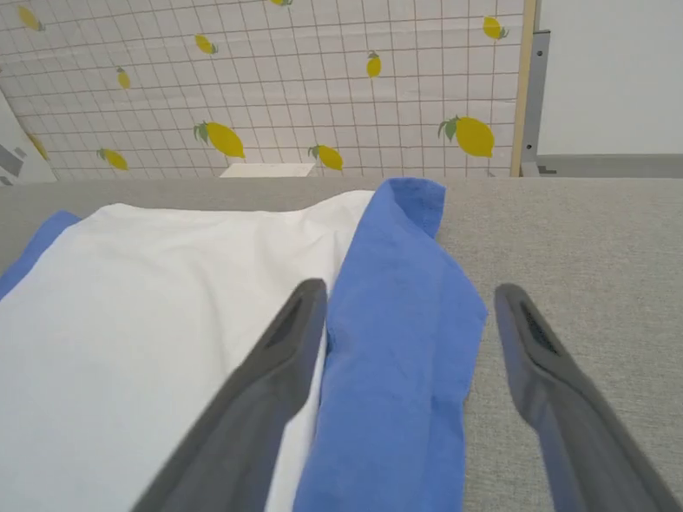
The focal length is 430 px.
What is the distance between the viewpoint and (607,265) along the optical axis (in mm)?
289

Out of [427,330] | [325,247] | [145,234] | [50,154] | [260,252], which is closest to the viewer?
[427,330]

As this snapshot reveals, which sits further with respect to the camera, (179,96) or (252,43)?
(179,96)

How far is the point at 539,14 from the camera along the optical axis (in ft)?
2.736

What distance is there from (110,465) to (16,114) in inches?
50.19

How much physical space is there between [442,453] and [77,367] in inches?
9.40

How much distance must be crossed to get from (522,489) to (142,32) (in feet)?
3.528

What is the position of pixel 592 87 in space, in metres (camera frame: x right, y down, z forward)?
(0.558, -0.377, 0.890)

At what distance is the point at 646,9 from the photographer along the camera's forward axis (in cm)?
77.3

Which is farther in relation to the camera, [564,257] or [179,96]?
[179,96]

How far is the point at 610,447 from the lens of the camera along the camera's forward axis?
0.060 m

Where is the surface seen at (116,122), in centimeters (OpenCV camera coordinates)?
(-54.6, -32.7, 111.4)

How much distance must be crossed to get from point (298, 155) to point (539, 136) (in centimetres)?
58.1

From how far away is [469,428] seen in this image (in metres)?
0.215

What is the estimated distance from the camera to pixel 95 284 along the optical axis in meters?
0.357

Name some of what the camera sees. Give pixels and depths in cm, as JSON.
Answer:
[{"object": "garment", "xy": [100, 334], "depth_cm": 31.5}]

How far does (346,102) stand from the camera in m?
0.913

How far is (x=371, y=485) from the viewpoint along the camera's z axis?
18.0cm
